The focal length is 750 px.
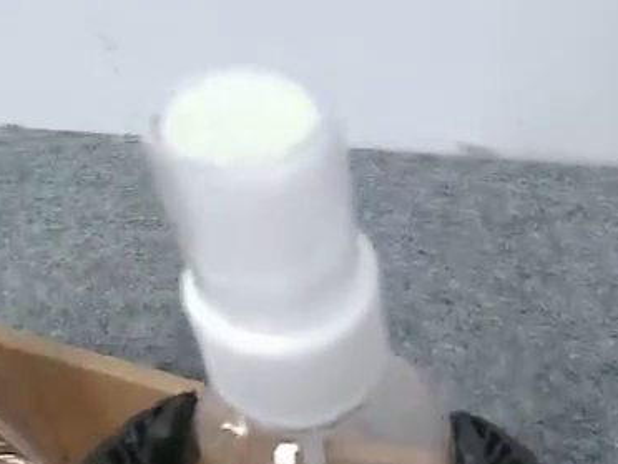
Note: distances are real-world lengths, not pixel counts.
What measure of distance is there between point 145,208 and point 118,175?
26mm

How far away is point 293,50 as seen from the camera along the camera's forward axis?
0.961 ft

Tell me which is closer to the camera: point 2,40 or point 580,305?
point 580,305

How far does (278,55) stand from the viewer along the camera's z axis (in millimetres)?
296

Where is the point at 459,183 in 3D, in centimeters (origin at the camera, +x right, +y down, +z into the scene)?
(5.5, -1.8, 27.4)

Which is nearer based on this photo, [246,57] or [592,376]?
[592,376]

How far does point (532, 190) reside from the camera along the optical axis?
0.269 meters

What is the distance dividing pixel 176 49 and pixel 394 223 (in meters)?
0.117

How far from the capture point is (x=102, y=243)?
0.301 m

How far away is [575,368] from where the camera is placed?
0.216 meters

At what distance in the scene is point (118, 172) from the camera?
32.9cm

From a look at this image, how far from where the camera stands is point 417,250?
0.829 feet

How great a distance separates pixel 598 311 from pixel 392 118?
0.119 metres

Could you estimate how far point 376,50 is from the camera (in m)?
0.285

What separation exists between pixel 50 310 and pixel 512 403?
0.170 metres

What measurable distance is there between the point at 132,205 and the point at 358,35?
115 millimetres

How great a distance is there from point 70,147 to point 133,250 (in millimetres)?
75

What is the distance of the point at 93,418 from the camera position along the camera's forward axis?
194 millimetres

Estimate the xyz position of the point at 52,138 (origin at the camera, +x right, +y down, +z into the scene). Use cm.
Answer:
(-11.7, -4.2, 34.9)

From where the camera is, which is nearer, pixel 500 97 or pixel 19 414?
pixel 19 414

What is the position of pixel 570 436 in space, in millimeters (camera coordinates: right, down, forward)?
(72, 56, 201)
